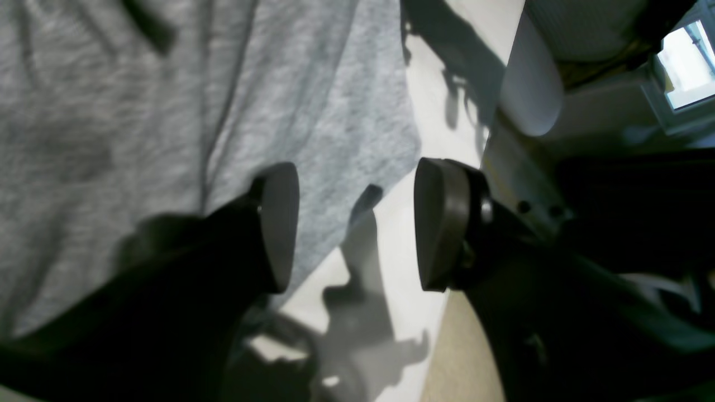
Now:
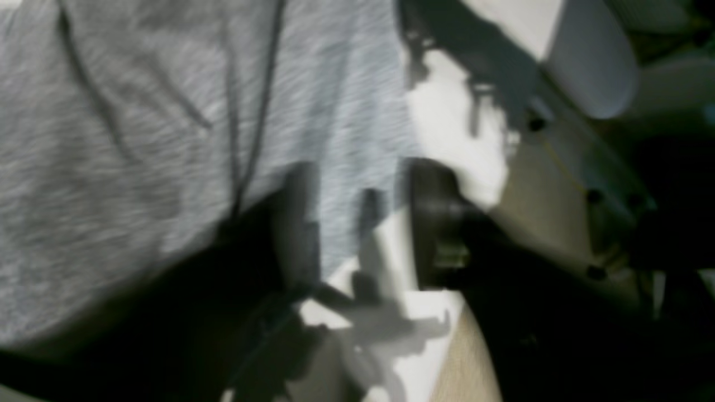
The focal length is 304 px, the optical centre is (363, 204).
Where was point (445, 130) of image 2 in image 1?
[425, 117]
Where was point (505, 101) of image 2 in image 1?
[476, 97]
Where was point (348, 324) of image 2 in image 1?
[328, 329]
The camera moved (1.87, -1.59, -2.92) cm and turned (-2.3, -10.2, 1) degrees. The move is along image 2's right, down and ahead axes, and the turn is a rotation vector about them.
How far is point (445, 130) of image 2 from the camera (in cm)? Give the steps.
In image 1: (425, 117)
Lens distortion: small
Corrected for the turn = (425, 117) rotated by (2.3, 10.2, -1) degrees = (484, 97)
Shift in x = 484 - 445 = 39 px
Pixels from centre = 484 - 363 = 121 px
Depth = (focal length * move right - pixels from centre * move ahead) / shift = (304 * 1.87 - 121 * (-2.92)) / 39 = (568.48 - (-353.32)) / 39 = 921.8 / 39 = 23.6 cm
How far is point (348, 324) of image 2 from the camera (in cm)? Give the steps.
In image 1: (328, 329)
Lens distortion: small
Corrected for the turn = (328, 329) rotated by (2.3, 10.2, -1) degrees = (384, 315)
Shift in x = 384 - 348 = 36 px
Pixels from centre = 384 - 363 = 21 px
Depth = (focal length * move right - pixels from centre * move ahead) / shift = (304 * 1.87 - 21 * (-2.92)) / 36 = (568.48 - (-61.32)) / 36 = 629.8 / 36 = 17.5 cm
